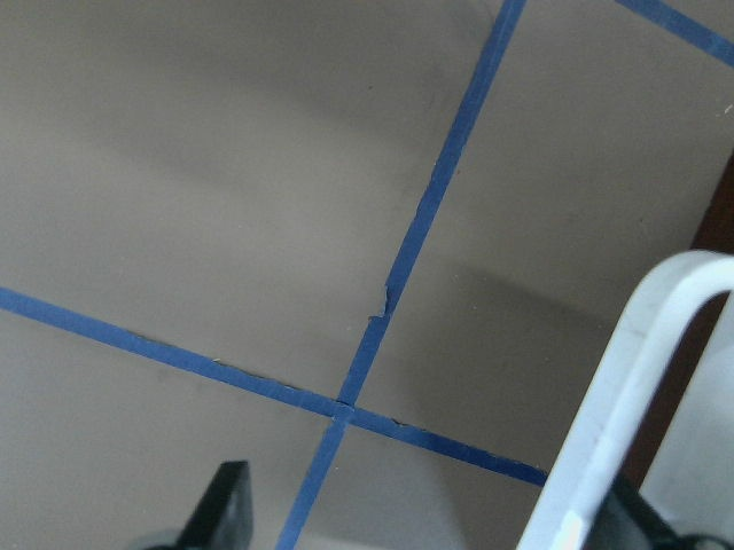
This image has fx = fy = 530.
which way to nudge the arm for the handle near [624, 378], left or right right
